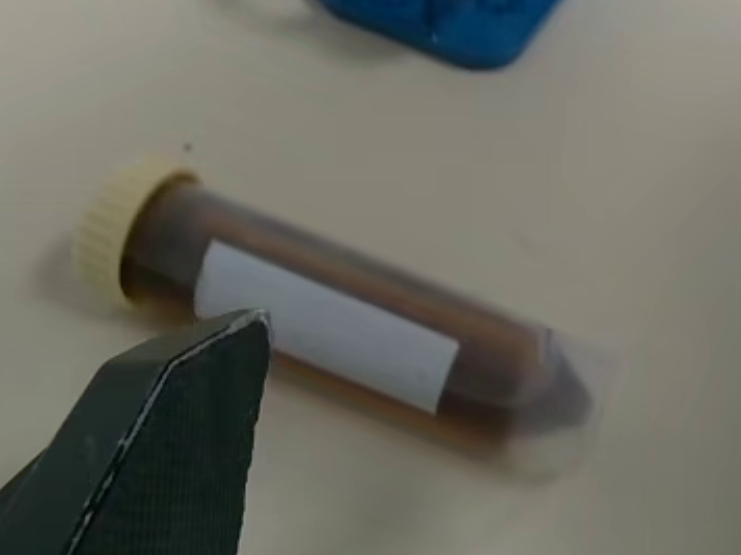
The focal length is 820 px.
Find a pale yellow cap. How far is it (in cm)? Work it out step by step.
Pixel: (125, 192)
Endpoints: (90, 284), (163, 159)
Apparent size = √((163 − 90)² + (284 − 159)²) = 145 px
Real size ≈ 3.4 cm
Distance = focal length × real size ÷ apparent size = 820 × 3.4 ÷ 145 = 19.2 cm
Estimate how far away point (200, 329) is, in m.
0.090
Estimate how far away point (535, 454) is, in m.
0.179
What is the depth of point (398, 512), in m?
0.167
